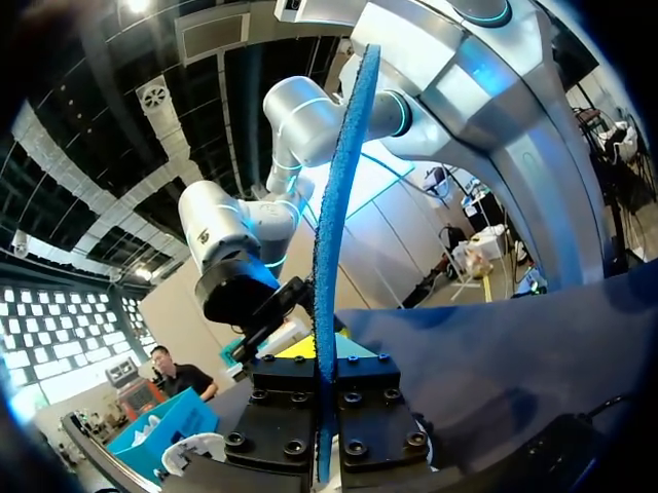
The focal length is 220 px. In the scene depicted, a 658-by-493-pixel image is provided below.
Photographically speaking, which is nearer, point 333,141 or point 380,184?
point 333,141

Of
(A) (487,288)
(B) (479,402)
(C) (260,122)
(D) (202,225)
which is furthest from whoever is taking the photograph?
(C) (260,122)

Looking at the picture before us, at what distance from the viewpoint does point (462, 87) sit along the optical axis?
9.44 inches

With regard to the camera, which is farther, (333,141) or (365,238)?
(365,238)

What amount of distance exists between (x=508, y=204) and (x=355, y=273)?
1.844 meters

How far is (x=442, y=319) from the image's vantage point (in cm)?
36.1

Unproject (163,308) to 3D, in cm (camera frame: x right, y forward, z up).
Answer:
(-185.6, 189.4, -65.0)

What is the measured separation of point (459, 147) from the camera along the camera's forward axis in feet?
1.300

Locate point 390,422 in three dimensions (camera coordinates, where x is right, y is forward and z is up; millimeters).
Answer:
(18, 47, -50)

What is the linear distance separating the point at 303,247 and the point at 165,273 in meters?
5.161

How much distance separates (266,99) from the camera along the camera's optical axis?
0.330m

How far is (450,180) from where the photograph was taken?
228.3cm

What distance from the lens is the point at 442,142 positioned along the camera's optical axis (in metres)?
0.404

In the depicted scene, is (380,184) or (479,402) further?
(380,184)

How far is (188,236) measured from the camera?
27.0 cm

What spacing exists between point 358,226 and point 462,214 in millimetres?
1327

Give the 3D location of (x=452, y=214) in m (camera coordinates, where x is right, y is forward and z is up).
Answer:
(1.577, 2.386, 0.470)

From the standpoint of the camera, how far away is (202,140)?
11.980 ft

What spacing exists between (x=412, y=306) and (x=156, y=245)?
19.764 feet

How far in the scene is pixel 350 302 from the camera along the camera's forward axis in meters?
2.171

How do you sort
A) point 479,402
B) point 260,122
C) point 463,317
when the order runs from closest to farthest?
1. point 479,402
2. point 463,317
3. point 260,122

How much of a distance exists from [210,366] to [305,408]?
2.566 metres

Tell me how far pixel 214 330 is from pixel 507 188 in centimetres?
255.9
